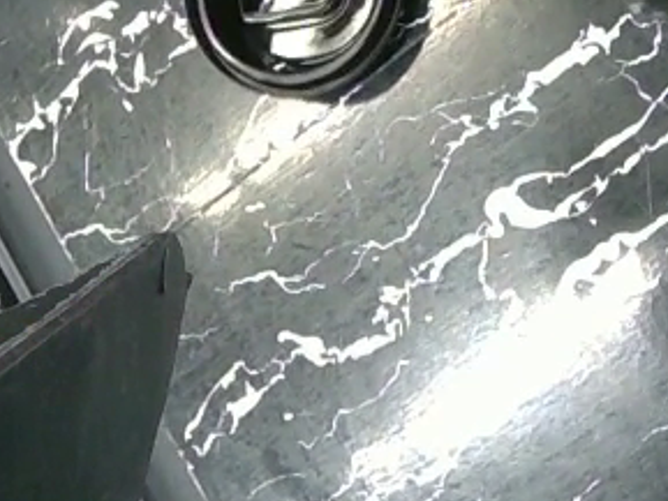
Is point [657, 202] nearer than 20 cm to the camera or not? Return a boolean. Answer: False
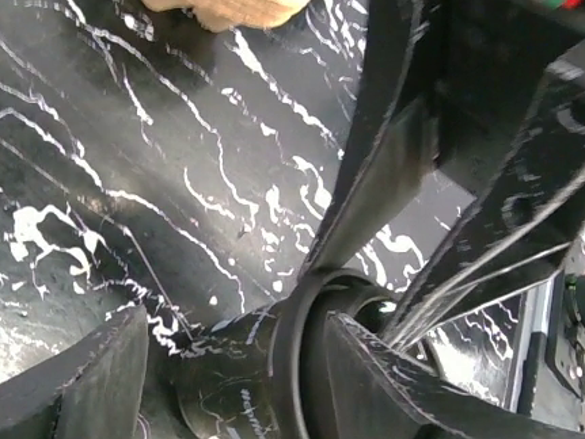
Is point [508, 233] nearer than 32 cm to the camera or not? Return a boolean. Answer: True
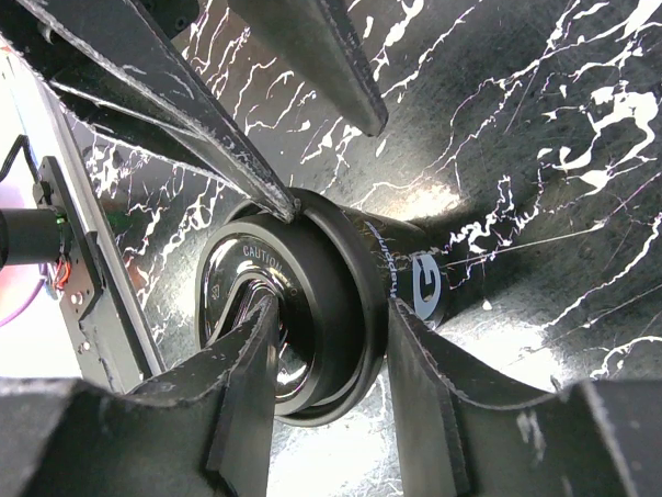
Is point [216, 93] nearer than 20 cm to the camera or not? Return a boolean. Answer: False
